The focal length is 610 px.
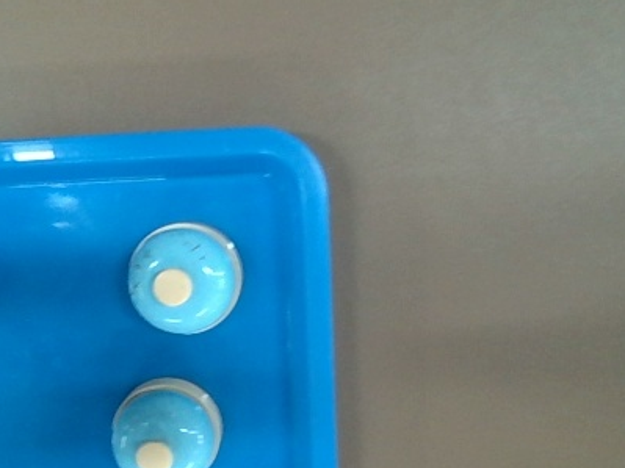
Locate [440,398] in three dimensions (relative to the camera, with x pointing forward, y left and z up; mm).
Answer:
(363, -77, -99)

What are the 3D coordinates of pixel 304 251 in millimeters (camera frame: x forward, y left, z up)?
(323, 5, -9)

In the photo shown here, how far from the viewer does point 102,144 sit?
1.036ft

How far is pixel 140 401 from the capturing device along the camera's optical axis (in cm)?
33.4

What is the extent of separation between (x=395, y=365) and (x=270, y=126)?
0.519 feet

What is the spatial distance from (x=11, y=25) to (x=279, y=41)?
0.153m

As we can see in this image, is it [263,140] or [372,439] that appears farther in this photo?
[372,439]

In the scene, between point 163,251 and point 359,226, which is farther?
point 359,226

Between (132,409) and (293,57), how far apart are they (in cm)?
21.8

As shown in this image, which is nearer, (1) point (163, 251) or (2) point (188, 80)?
(1) point (163, 251)

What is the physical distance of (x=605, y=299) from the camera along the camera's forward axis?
1.180 feet

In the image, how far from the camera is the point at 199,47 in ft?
1.130

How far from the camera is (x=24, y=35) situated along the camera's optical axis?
341 mm

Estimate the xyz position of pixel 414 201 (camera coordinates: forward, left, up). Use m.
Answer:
(0.353, -0.058, 0.018)

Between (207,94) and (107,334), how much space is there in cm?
15.3

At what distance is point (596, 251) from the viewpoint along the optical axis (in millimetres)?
357

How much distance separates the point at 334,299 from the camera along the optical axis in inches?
14.05

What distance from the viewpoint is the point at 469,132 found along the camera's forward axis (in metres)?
0.351

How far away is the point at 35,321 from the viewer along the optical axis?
1.156 ft

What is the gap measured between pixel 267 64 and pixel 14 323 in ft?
0.702

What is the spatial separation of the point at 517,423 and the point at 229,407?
174mm
